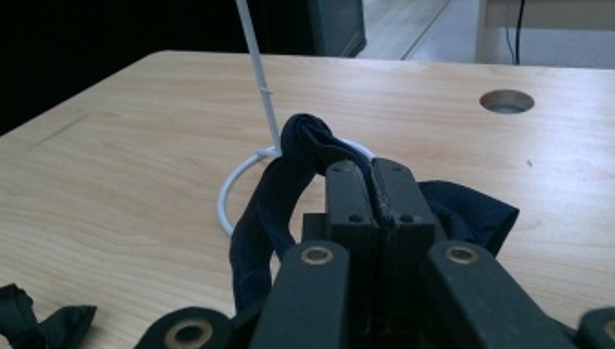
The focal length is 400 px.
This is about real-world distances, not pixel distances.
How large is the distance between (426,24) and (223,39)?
141.9 cm

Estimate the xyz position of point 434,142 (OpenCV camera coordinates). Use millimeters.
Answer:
(111, -28, 341)

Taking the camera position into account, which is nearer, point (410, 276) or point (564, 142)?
point (410, 276)

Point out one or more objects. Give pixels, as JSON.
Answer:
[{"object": "white wire display rack", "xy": [252, 43]}, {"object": "dark bow tie", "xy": [285, 180]}]

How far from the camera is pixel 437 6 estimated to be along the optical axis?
262.0 cm

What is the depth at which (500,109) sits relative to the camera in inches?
14.56

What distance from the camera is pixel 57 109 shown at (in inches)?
21.57

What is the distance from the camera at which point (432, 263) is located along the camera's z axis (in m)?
0.070

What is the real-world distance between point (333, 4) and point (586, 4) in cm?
92.7

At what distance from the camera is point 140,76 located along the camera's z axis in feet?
1.957

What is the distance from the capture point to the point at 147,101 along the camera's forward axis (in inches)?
20.26

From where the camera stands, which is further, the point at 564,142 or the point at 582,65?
the point at 582,65

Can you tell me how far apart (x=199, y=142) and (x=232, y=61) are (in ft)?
0.700

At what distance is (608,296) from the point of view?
205 millimetres

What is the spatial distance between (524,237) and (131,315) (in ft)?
0.827

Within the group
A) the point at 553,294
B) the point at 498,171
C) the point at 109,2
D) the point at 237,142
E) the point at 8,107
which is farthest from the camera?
the point at 109,2

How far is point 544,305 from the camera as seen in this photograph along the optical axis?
0.681ft

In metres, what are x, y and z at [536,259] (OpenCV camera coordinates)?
(0.138, 0.051, 0.230)
